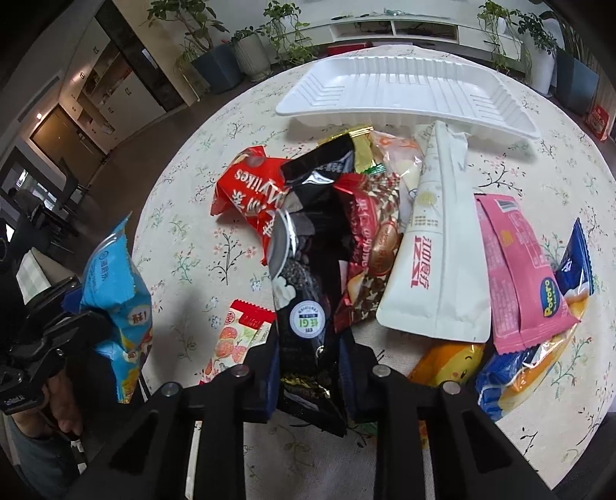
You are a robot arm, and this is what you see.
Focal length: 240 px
> What's the z-distance of the white pouch from the camera? No need to be exact. Answer missing if you can't see it.
0.10 m.
> the depth at the white ribbed tray located at (404, 92)? No need to be exact. Answer missing if you can't see it.
0.22 m.
> Does this frame include the brown-red packet? (Y/N)
Y.
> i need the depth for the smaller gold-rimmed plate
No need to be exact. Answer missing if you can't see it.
missing
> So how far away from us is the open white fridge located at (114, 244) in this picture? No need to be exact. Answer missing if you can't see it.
missing
